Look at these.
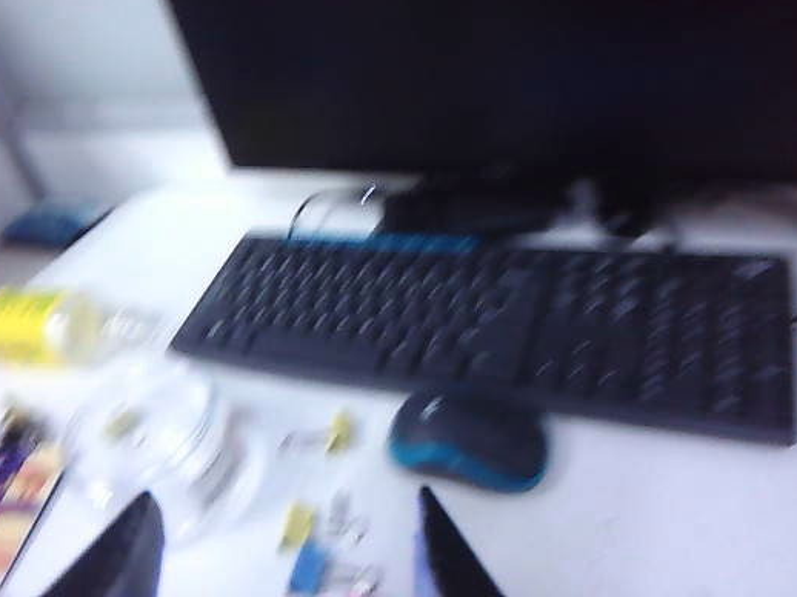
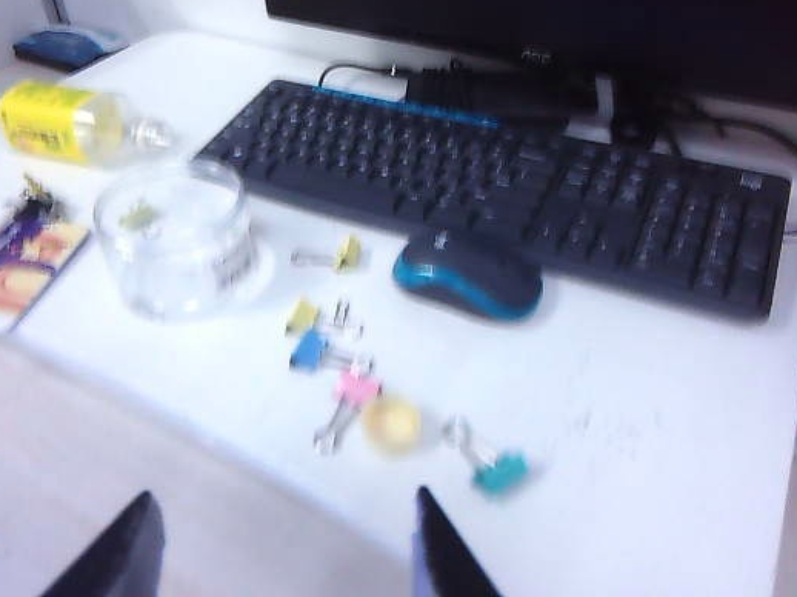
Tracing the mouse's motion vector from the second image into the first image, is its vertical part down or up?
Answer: down
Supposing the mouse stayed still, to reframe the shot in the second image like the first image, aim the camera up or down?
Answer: up
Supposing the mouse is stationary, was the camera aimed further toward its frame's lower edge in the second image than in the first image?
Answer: yes
